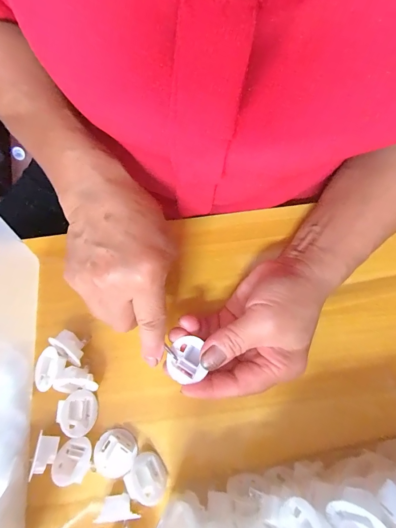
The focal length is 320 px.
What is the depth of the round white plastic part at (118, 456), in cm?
24.5
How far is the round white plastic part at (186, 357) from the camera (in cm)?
22.9
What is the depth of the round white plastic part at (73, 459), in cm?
24.0
